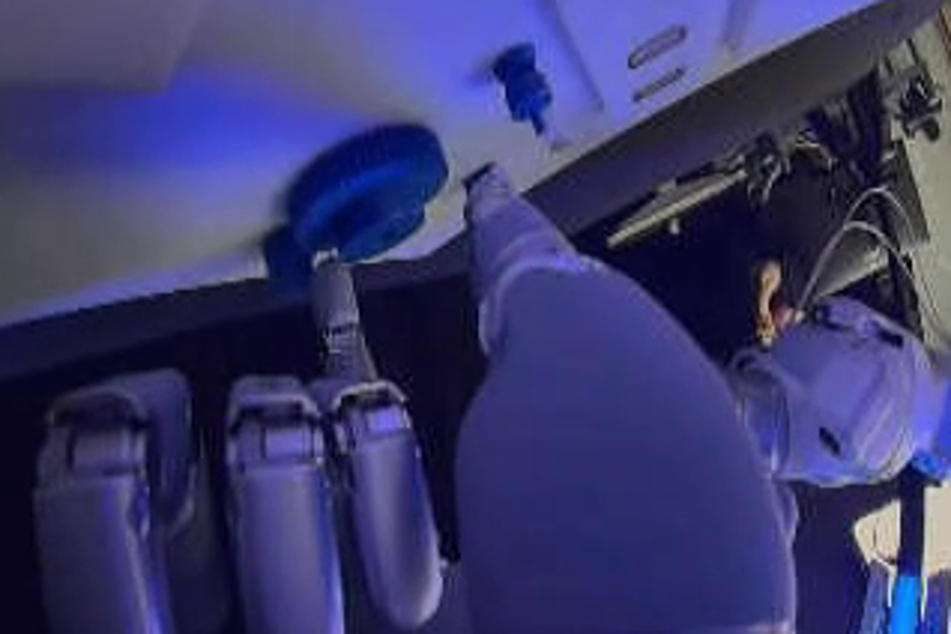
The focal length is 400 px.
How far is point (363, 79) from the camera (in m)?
0.094
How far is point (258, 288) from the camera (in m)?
0.235
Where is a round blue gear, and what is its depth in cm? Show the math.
Location: (363, 195)
Opposite edges: (293, 232), (443, 157)
Apparent size = sqrt((443 - 293)^2 + (232 - 157)^2) = 168 px
True size: about 5.6 cm
Distance from the camera = focal length * true size / apparent size = 400 * 5.6 / 168 = 13.3 cm
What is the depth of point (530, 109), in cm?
11.2
